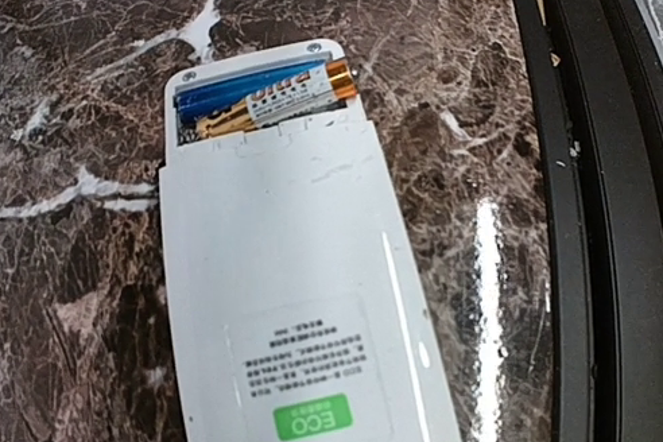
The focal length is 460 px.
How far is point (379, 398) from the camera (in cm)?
8.8
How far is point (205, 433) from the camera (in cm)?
8.5
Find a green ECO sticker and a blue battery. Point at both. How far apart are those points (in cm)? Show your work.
Green ECO sticker: at (326, 414), depth ≈ 8.7 cm
Blue battery: at (200, 103), depth ≈ 11.3 cm
Difference in the image plane ≈ 8.2 cm
Depth difference = 11.3 − 8.7 = 2.6 cm
Straight-line distance = √(difference in the image plane² + depth difference²) = √(8.2² + 2.6²) = 8.6 cm
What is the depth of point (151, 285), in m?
0.113
